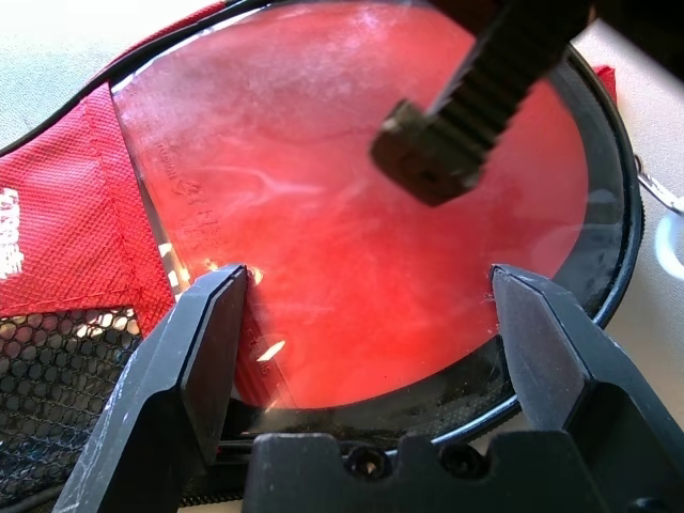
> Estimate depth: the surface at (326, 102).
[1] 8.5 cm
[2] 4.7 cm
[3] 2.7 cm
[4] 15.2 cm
[4]
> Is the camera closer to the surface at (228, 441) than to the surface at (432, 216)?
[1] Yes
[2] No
[1]
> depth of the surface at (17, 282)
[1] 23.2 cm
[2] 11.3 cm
[2]
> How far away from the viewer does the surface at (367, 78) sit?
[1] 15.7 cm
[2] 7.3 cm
[1]
